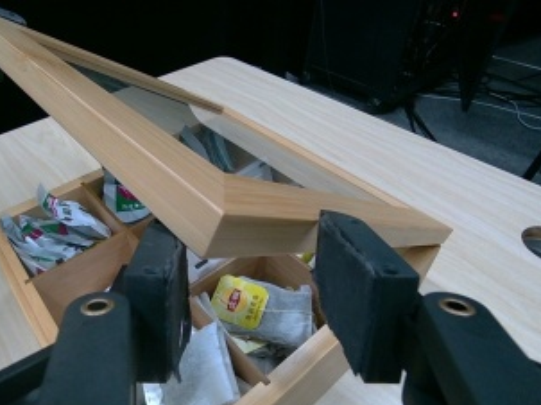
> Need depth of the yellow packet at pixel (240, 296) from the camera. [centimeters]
About 24.1 cm
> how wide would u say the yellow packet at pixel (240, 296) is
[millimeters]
About 32 mm
